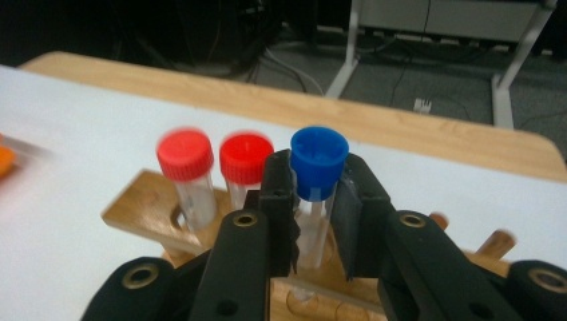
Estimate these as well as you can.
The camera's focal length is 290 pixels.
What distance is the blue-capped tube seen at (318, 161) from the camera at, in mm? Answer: 75 mm.
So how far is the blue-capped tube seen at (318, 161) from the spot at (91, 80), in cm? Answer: 50.9 cm.
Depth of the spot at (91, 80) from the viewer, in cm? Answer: 45.6 cm.
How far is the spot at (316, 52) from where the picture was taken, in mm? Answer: 1807 mm.
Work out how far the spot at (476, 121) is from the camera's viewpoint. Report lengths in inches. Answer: 49.9 in.
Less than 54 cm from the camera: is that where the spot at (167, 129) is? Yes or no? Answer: Yes.
